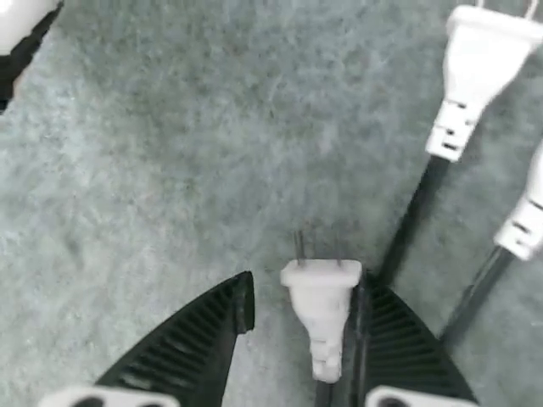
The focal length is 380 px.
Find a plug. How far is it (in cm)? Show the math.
Pixel: (322, 297)
Opposite edges: (321, 259), (321, 381)
Size in the image = 381 - 259 = 122 px
True size ≈ 4.5 cm
Distance = focal length · true size / size in the image = 380 · 4.5 / 122 = 14.0 cm
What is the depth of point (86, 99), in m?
0.147
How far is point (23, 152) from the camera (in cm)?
15.5
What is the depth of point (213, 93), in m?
0.134
